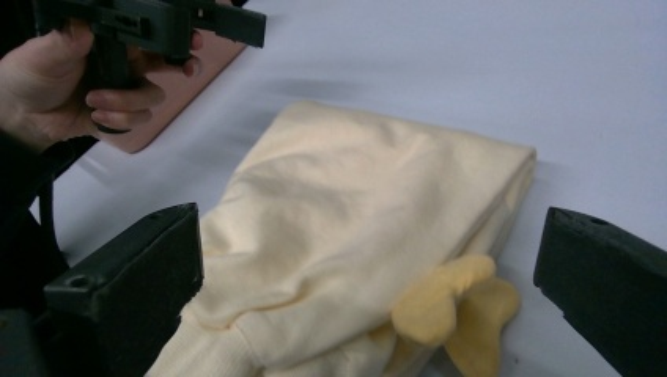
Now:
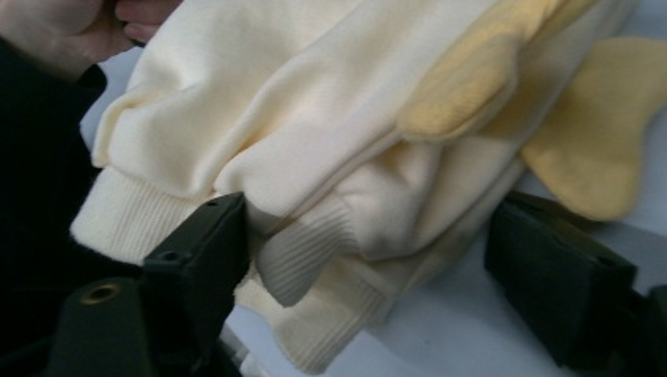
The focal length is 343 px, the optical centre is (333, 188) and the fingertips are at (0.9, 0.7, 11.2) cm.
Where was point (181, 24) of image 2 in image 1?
[239, 209]
